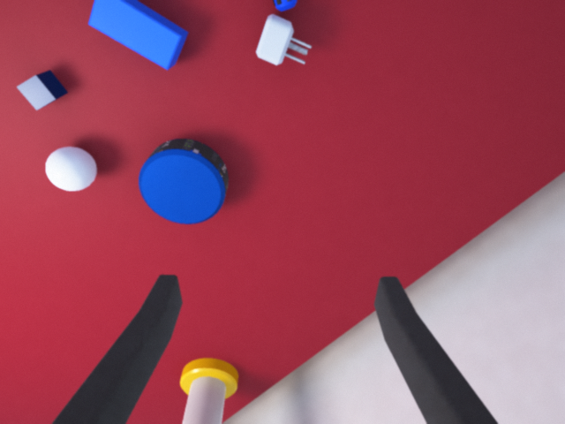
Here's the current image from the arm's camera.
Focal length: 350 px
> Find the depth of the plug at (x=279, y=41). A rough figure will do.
27 centimetres
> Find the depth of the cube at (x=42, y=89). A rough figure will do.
30 centimetres
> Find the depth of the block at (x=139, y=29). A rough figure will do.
27 centimetres
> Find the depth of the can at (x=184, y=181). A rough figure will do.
34 centimetres
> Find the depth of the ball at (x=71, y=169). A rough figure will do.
33 centimetres
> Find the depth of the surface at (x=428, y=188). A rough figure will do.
39 centimetres
